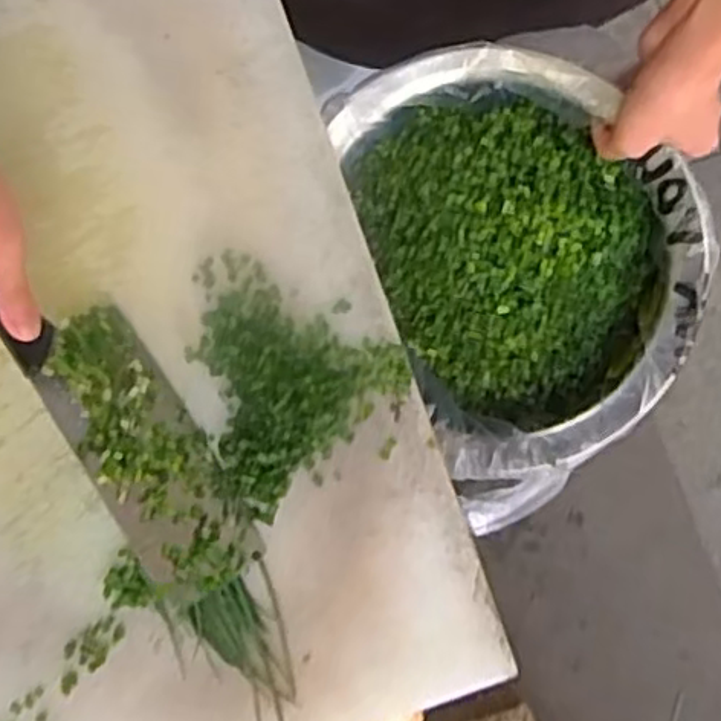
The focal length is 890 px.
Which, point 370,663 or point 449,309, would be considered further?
point 449,309

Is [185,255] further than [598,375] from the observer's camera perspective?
No

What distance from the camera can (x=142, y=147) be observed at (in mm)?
538

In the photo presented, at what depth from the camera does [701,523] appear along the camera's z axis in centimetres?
120.2

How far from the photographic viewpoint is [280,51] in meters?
0.543

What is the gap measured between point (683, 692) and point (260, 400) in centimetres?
88.0

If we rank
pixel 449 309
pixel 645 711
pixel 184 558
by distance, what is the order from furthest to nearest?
1. pixel 645 711
2. pixel 449 309
3. pixel 184 558

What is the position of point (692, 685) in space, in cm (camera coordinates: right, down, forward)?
(40.3, 38.6, 117.7)

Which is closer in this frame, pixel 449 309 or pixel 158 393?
pixel 158 393

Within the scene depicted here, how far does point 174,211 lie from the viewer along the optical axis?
1.758ft

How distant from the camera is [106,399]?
493 mm

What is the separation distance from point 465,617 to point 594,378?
17.6cm

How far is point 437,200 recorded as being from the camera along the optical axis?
560 millimetres

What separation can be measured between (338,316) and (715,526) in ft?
2.781

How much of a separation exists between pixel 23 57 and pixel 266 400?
271 millimetres

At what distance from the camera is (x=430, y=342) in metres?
0.603

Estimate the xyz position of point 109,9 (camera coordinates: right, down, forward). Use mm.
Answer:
(-162, -225, 541)

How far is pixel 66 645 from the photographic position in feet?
1.676

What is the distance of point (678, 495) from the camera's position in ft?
3.947

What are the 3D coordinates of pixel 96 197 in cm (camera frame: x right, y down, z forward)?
(-16.4, -10.2, 53.8)

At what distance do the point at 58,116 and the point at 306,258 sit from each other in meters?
0.182

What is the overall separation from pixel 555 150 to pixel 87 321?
0.986 ft

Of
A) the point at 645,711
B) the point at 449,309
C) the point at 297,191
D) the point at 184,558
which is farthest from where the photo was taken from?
the point at 645,711
